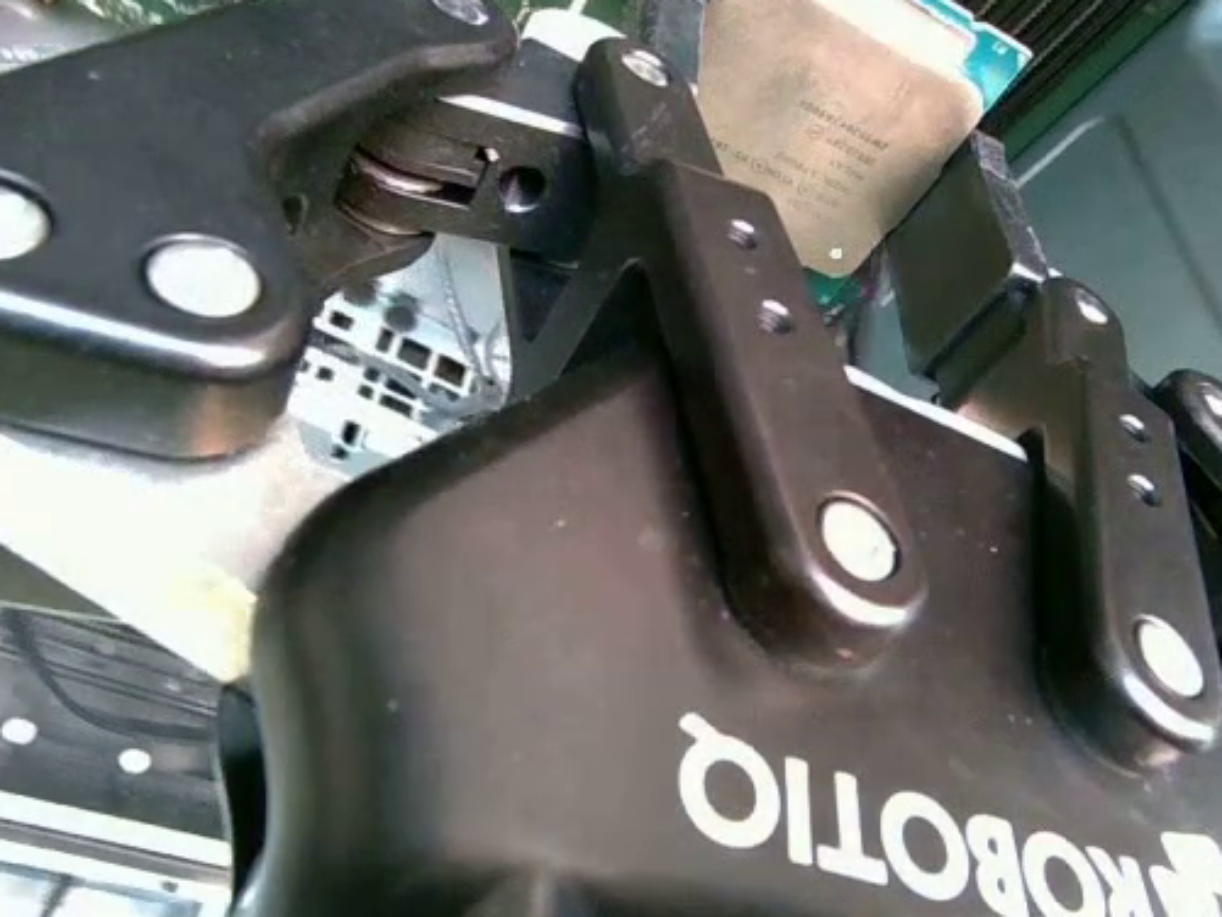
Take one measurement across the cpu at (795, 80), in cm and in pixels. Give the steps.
Actual size ~ 4.6 cm
Edges: (703, 23), (937, 169)
Apparent size = sqrt((937 - 703)**2 + (169 - 23)**2) = 276 px
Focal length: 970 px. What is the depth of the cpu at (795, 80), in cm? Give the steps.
Distance = focal length * actual size / apparent size = 970 * 4.6 / 276 = 16.2 cm
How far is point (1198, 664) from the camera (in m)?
0.08
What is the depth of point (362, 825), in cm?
5.4
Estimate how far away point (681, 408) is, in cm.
8.2
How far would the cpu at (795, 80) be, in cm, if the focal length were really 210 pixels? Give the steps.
Distance = focal length * actual size / apparent size = 210 * 4.6 / 276 = 3.5 cm
